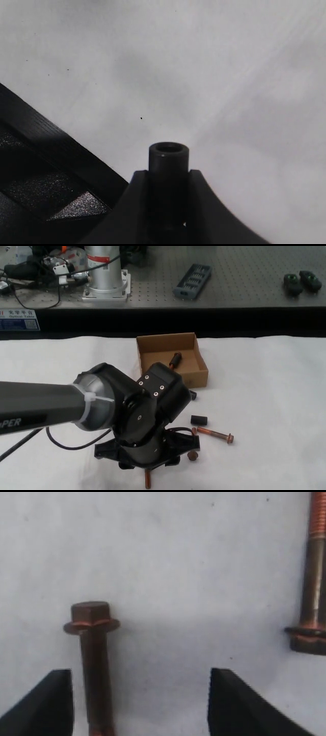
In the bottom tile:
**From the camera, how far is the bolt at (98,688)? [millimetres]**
132

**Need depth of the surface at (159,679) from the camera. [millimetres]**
148

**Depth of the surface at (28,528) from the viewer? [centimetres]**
13.2

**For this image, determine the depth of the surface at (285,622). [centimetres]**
15.6

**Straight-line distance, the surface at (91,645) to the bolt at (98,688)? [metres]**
0.017

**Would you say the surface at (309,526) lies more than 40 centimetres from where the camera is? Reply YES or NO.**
NO

